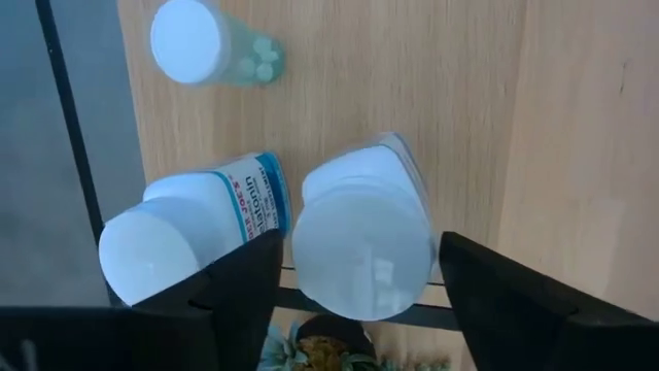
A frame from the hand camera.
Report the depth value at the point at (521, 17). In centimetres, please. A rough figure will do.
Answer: I'd say 26 centimetres.
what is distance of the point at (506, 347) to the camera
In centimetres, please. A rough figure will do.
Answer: Somewhere near 7 centimetres.
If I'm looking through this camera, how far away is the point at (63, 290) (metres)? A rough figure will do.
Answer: Estimated at 1.81 metres.
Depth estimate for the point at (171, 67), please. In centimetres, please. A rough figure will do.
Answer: 11 centimetres from the camera.
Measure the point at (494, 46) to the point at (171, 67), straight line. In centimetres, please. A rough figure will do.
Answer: It's about 13 centimetres.
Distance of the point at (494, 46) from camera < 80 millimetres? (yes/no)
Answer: No.
